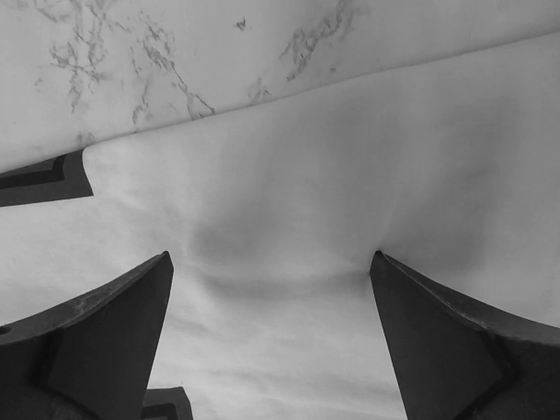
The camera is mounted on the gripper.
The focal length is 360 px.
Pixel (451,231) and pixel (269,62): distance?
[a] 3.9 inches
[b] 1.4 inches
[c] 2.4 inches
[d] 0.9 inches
[a]
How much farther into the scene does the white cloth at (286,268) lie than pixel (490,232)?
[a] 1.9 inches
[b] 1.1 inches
[b]
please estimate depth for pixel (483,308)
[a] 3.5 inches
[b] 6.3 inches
[a]
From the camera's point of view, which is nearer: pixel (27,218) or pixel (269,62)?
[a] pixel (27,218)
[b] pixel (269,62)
[b]
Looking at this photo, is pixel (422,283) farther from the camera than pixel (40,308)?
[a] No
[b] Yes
[a]
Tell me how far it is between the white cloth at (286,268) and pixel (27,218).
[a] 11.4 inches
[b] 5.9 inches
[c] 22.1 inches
[b]
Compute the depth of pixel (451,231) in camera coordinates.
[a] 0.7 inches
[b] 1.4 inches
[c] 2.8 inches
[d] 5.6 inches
[d]
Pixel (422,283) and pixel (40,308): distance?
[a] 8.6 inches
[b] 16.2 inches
[a]
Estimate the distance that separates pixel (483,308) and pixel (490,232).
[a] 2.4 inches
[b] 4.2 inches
[a]
